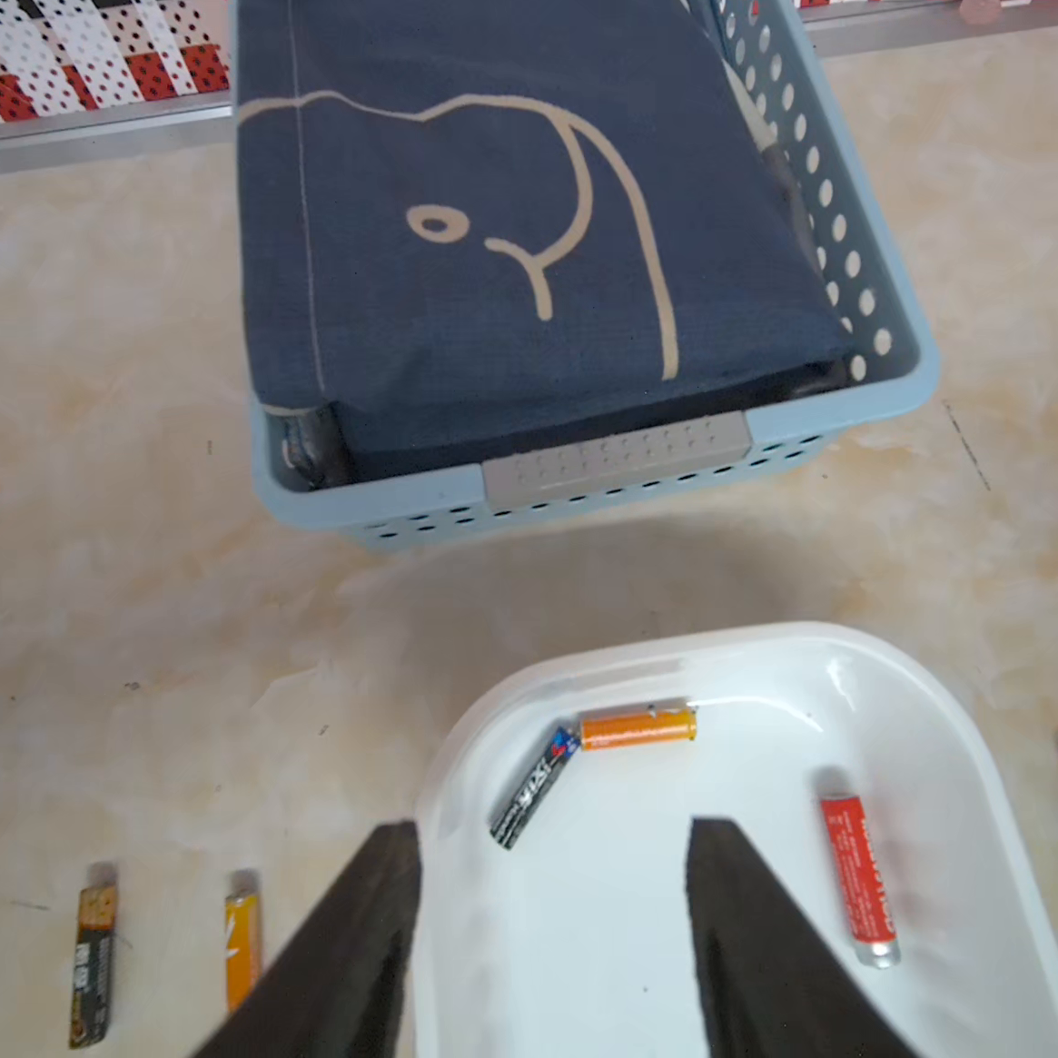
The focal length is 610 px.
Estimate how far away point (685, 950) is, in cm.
21.2
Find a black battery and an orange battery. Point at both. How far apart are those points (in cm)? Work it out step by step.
Black battery: at (530, 789), depth ≈ 22.1 cm
Orange battery: at (636, 728), depth ≈ 22.5 cm
Gap across the image ≈ 4.3 cm
Depth gap = 22.5 - 22.1 = 0.4 cm
Total distance = √(gap across the image² + depth gap²) = √(4.3² + 0.4²) = 4.3 cm
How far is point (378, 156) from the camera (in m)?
0.19
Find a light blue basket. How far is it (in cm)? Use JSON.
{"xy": [887, 281], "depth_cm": 20.1}
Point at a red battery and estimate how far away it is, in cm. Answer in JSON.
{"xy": [857, 875], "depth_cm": 21.0}
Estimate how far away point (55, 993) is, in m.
0.21
